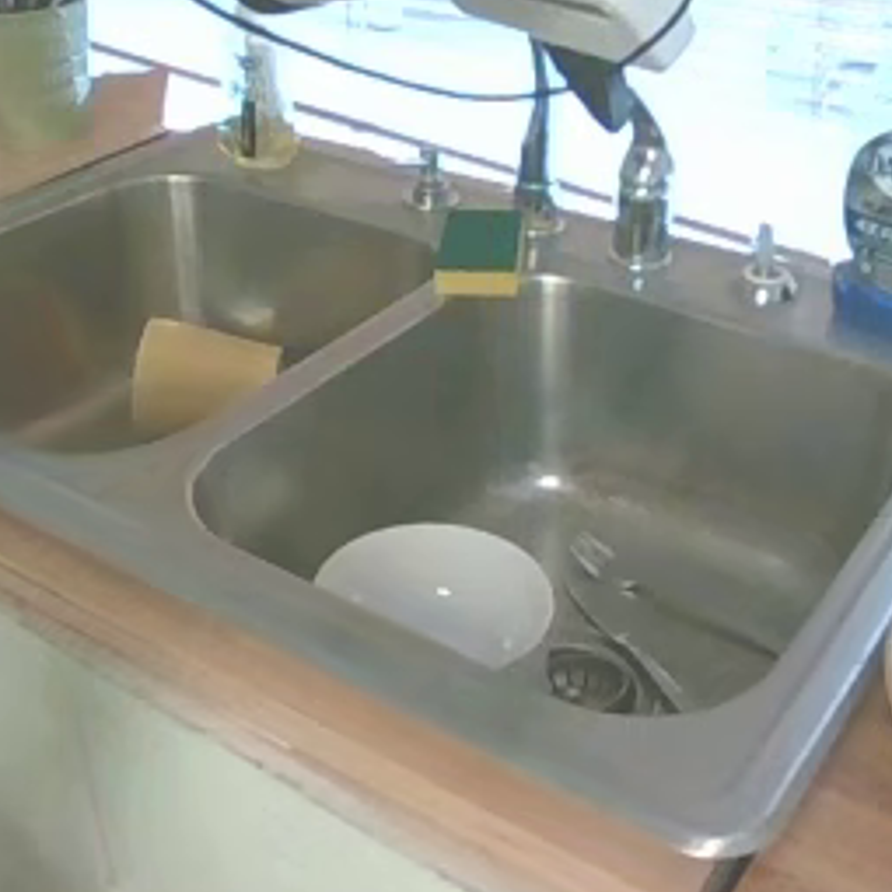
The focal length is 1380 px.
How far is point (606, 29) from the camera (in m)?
0.828
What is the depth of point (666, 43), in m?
0.812
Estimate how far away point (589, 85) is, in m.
0.921
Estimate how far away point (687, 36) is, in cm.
82.2
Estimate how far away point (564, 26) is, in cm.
86.3
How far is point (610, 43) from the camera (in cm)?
83.8
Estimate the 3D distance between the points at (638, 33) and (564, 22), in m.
0.074
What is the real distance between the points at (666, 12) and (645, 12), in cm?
1.6
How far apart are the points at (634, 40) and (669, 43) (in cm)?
2.3
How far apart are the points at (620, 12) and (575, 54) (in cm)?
11.3
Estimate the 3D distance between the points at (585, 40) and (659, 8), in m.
0.068
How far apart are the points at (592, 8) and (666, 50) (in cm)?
5.2
